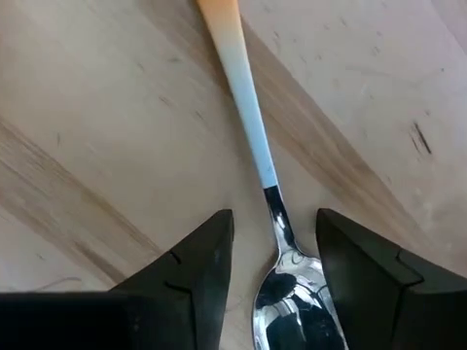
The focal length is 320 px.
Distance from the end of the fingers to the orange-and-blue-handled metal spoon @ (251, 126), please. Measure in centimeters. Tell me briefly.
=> The orange-and-blue-handled metal spoon @ (251, 126) lies roughly 3.7cm from the fingertips.
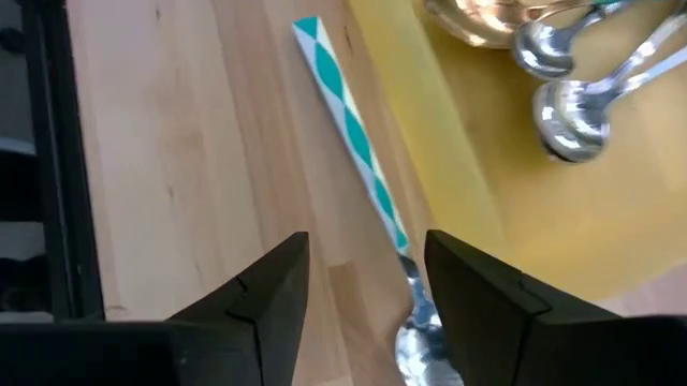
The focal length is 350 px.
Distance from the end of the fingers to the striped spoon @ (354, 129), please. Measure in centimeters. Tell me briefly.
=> The striped spoon @ (354, 129) lies roughly 7.2cm from the fingertips.
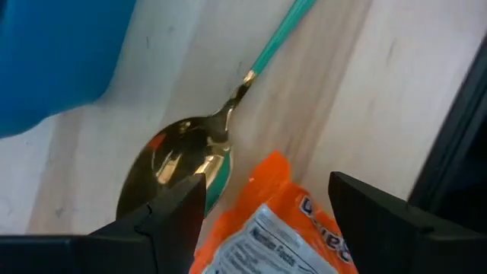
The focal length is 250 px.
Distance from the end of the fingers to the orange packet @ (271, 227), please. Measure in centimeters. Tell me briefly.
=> The orange packet @ (271, 227) lies roughly 2.1cm from the fingertips.
